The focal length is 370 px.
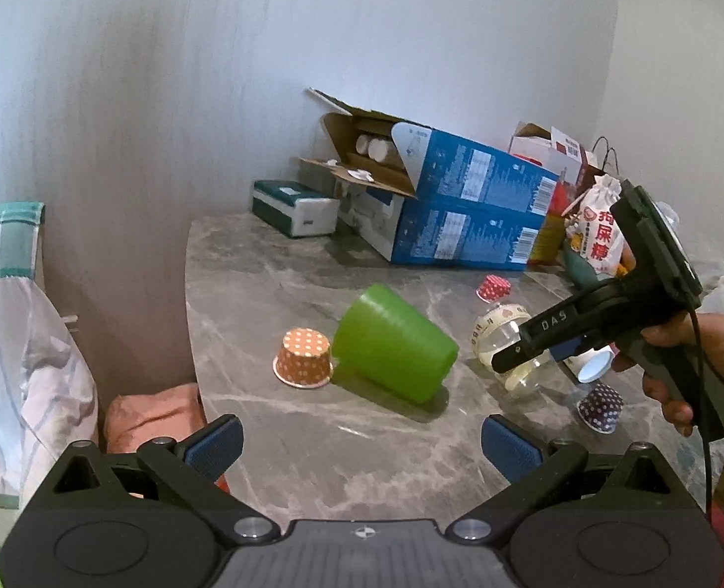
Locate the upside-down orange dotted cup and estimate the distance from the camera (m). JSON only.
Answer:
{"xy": [303, 356], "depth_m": 0.265}

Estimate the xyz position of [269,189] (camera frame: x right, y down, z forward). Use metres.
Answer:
(-0.151, -0.174, 0.580)

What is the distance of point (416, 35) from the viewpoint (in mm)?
605

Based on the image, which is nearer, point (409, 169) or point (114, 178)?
point (409, 169)

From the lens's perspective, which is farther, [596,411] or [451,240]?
[451,240]

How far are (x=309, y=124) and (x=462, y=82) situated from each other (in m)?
0.36

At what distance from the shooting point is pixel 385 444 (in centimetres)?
23.6

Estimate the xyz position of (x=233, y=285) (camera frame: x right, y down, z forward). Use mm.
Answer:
(-140, -11, 391)

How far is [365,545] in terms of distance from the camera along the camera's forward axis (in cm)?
5.1

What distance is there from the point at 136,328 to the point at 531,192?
0.78 meters

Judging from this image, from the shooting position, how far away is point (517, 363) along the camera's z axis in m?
0.26

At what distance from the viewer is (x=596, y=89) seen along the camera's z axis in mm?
871

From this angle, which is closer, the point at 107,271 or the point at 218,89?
the point at 218,89

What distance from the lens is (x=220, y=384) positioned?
10.03 inches

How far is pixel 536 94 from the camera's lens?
795 millimetres

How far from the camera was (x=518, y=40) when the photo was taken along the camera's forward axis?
0.69m

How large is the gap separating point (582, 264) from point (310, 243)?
0.47m

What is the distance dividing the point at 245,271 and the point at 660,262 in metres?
0.41
